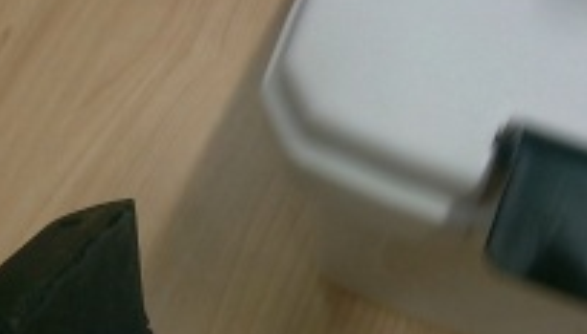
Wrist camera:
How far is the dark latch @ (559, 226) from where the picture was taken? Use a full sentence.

The dark latch @ (559, 226) has a depth from the camera of 11.4 cm.

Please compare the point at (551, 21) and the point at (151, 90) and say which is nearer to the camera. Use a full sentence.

The point at (551, 21) and the point at (151, 90) differ in depth, and the closer of them is the point at (551, 21).

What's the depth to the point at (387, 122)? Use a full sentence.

The distance from the camera to the point at (387, 122) is 13.2 cm.

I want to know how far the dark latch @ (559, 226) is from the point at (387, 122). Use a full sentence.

The distance from the dark latch @ (559, 226) to the point at (387, 122) is 4.0 cm.

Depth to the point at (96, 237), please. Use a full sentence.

The estimated depth of the point at (96, 237) from the camera is 8.7 cm.

